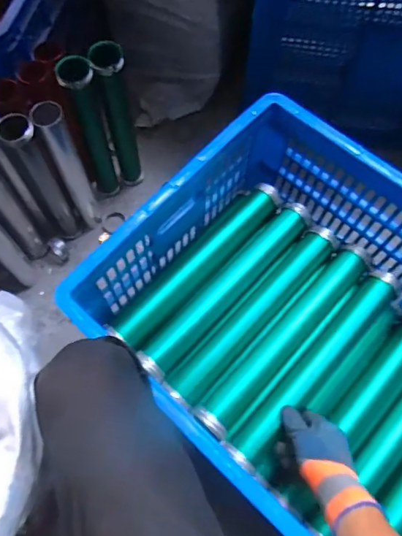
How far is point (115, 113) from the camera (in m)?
0.910
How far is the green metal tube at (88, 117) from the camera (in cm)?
92.3
